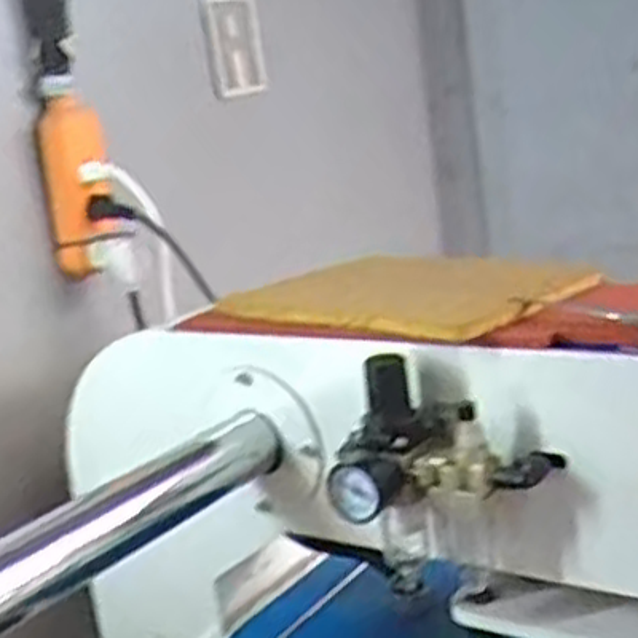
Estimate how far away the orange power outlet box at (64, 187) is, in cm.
100.9
